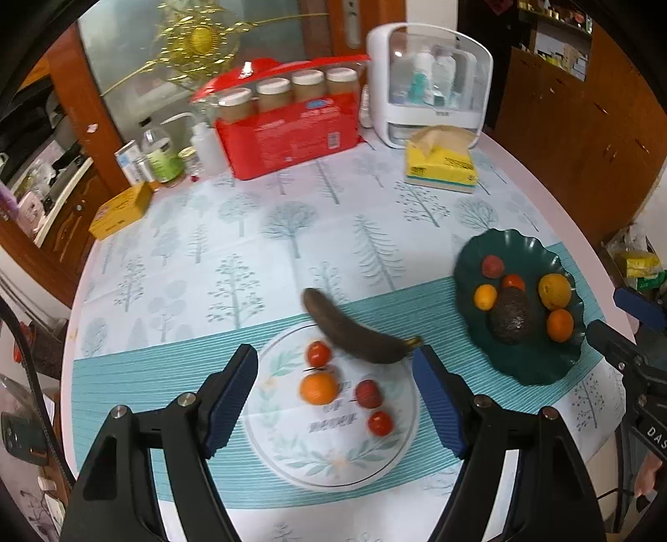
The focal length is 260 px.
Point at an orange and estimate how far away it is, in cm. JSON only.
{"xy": [318, 388], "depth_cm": 23.8}
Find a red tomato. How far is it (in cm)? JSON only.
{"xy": [318, 354], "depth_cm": 26.9}
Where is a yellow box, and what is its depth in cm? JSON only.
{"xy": [438, 160], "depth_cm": 38.9}
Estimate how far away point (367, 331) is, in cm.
27.4
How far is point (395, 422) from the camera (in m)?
0.243
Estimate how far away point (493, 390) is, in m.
0.245
